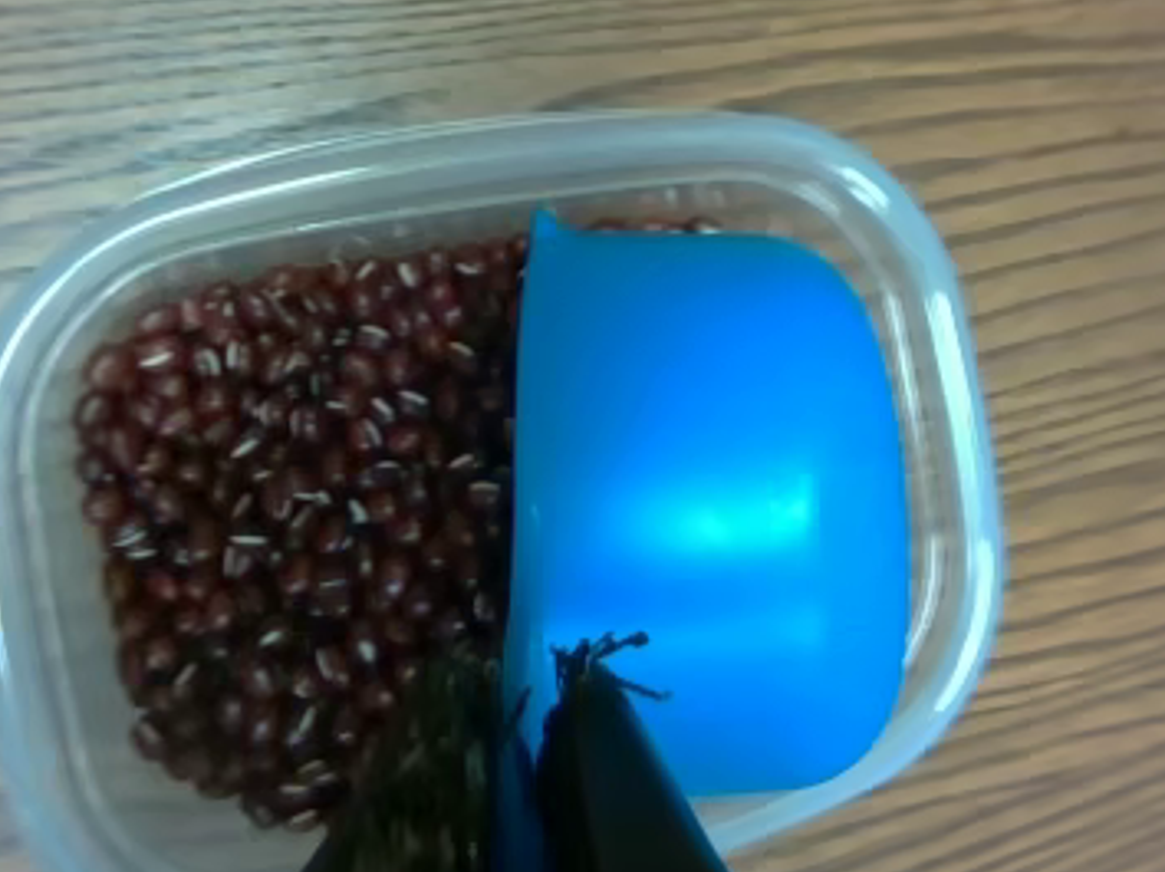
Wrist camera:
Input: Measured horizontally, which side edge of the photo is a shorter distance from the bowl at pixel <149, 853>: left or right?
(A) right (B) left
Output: (B) left
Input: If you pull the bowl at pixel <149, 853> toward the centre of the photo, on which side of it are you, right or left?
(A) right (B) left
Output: (A) right
